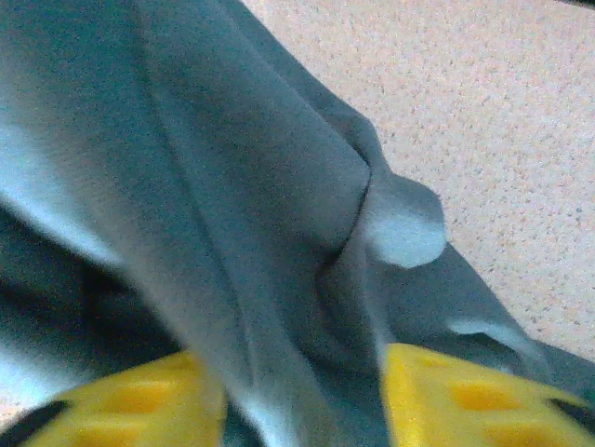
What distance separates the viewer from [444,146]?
1.128 ft

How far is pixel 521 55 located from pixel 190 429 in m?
0.462

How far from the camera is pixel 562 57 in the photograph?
0.373 metres

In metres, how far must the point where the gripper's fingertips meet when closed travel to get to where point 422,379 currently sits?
0.032

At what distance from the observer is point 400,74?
395 millimetres

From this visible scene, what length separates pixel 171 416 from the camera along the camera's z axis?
61 millimetres

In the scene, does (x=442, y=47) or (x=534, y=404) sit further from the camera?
(x=442, y=47)

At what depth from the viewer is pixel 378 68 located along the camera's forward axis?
0.405m

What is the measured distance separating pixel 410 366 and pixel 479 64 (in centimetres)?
40.7

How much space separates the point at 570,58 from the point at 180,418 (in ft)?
1.564

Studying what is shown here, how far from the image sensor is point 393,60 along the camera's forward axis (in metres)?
0.407

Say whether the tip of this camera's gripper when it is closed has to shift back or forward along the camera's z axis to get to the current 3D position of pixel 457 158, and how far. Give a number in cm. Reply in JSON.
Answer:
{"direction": "forward", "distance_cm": 24.3}

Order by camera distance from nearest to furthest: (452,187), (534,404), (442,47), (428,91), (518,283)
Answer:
(534,404) → (518,283) → (452,187) → (428,91) → (442,47)

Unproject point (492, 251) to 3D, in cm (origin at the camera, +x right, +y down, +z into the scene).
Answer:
(15.6, 2.0, 29.1)

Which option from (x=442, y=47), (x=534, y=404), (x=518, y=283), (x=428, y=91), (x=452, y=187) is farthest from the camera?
(x=442, y=47)

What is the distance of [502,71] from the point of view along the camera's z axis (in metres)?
0.377

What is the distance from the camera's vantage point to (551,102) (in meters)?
0.349

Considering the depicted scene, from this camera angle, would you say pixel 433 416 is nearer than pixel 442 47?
Yes

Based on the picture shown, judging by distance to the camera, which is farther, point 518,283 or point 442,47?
point 442,47

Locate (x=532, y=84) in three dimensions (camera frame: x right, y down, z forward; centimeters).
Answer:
(23.5, -14.4, 36.2)

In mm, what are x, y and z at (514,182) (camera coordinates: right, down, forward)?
(189, -39, 316)

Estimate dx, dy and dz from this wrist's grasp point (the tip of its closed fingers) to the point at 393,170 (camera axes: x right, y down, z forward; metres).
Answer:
(0.087, -0.087, 0.248)

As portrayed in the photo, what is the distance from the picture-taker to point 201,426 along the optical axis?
0.247 ft

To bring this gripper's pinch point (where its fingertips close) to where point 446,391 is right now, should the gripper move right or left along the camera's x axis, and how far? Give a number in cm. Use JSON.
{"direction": "right", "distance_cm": 2.6}

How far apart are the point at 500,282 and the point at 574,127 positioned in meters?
0.175

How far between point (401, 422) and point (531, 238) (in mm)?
268

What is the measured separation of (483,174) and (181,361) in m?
0.320
